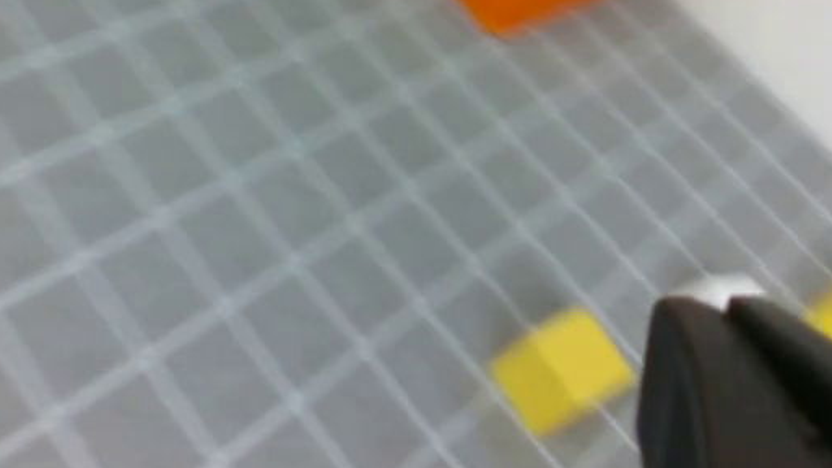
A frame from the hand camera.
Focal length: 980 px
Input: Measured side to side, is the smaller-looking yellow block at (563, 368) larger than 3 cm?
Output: Yes.
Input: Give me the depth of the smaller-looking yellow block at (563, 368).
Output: 40.9 cm.
